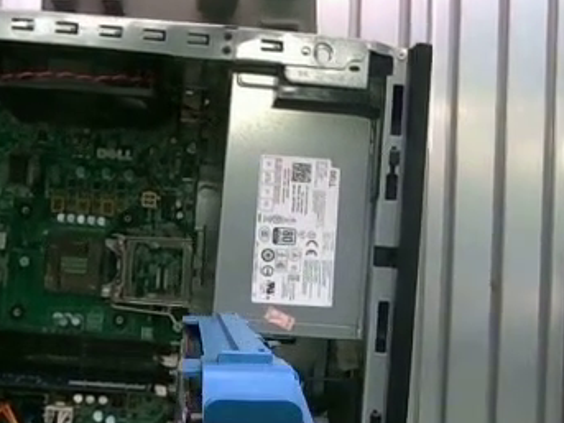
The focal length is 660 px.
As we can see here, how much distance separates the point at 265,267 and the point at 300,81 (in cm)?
9.7

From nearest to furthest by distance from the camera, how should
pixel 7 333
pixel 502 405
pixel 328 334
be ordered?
pixel 328 334
pixel 7 333
pixel 502 405

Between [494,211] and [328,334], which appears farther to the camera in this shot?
[494,211]

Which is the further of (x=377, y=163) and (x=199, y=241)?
(x=199, y=241)

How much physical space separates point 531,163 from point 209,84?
289mm

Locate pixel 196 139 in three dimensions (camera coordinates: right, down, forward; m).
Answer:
(-0.064, -0.053, 0.484)

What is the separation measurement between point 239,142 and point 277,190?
0.03 m

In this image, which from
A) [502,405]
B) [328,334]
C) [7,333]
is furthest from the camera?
[502,405]

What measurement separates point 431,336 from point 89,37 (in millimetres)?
347

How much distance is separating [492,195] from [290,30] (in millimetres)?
205

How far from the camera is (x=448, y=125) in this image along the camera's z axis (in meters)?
0.54

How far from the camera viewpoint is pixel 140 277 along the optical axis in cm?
46.7

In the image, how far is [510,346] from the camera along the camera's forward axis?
0.54m

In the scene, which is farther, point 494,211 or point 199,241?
point 494,211

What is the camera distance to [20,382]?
0.43 m

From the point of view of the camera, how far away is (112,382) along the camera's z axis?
45.1 centimetres

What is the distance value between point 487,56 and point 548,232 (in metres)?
0.15

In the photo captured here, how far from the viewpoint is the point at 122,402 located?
1.498 feet

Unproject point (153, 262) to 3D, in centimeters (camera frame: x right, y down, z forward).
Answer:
(-9.4, 3.7, 47.0)

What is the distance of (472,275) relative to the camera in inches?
21.00

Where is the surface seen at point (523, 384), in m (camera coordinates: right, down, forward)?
(0.188, 0.136, 0.535)

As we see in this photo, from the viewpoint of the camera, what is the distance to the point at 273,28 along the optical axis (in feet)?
1.68

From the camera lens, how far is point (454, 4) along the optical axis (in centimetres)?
54.7
